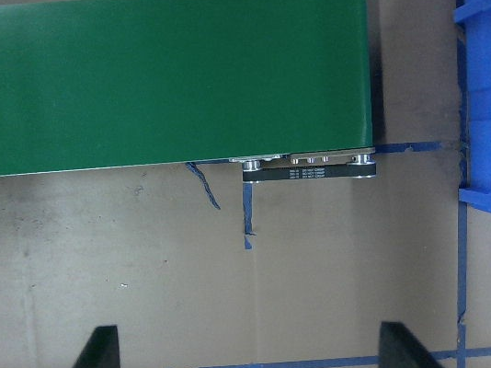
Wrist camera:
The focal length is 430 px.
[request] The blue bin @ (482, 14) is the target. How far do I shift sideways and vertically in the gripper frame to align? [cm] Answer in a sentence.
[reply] Move the gripper 24.8 cm right and 19.0 cm up.
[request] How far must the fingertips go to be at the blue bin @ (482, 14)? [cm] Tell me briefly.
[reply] Around 41.8 cm to the blue bin @ (482, 14).
